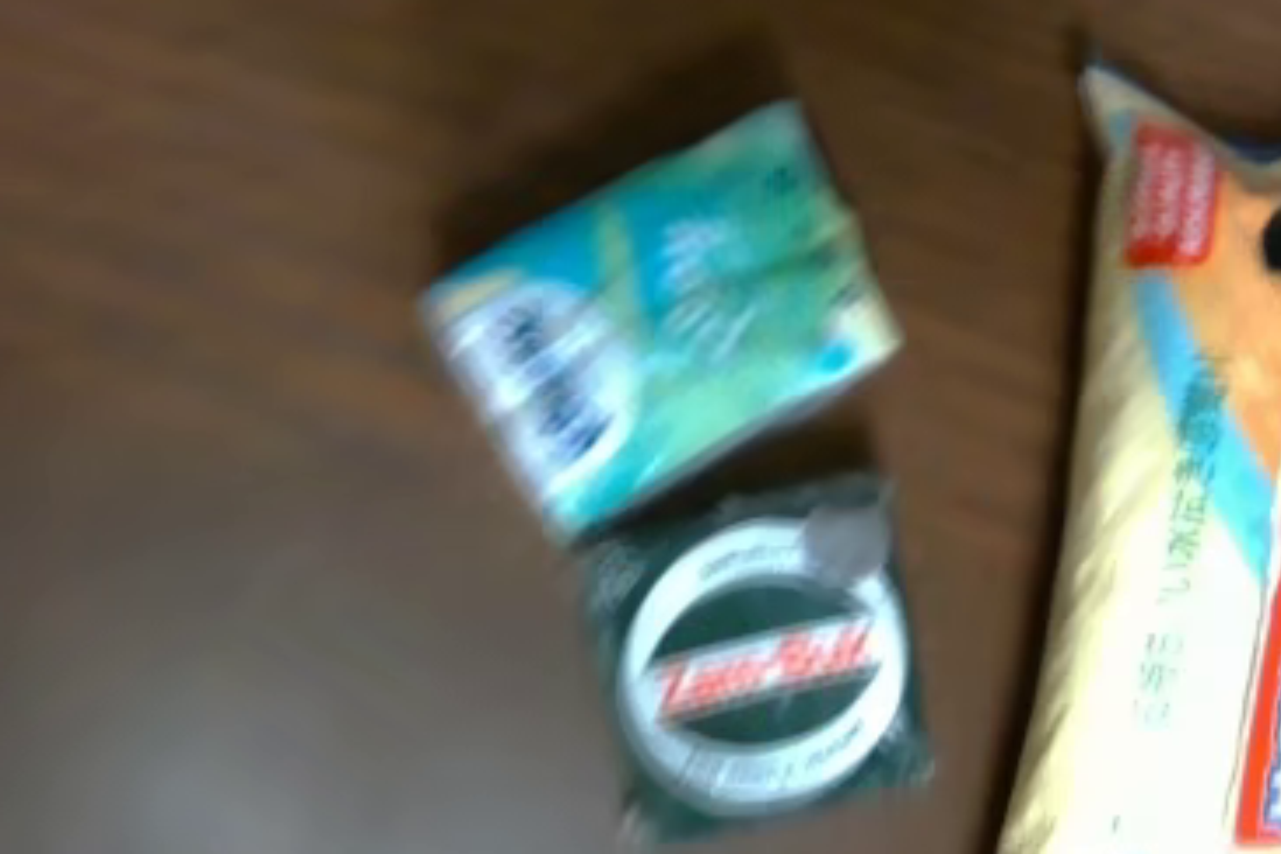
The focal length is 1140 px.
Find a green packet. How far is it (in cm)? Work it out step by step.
Position in the image: (666, 316)
Opposite edges: (484, 418), (855, 221)
Size in pixels = √((855 - 484)² + (418 - 221)²) = 420 px
True size ≈ 7.7 cm
Distance from the camera = focal length · true size / size in pixels = 1140 · 7.7 / 420 = 20.9 cm
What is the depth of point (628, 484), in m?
0.210
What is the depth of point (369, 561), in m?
0.233
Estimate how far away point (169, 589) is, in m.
0.228
